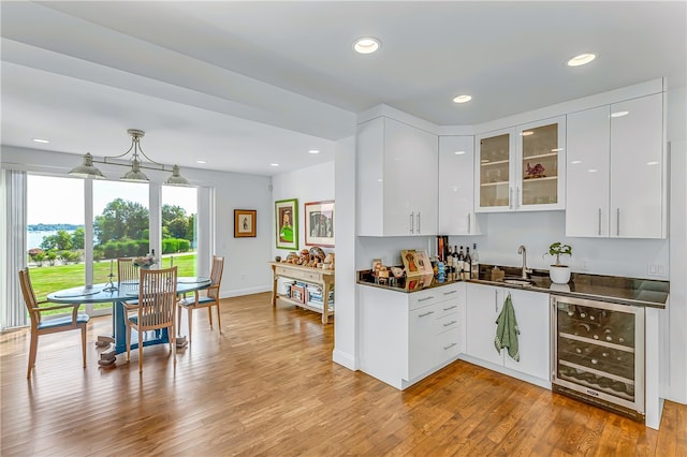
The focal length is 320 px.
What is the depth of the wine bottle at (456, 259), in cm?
370.1
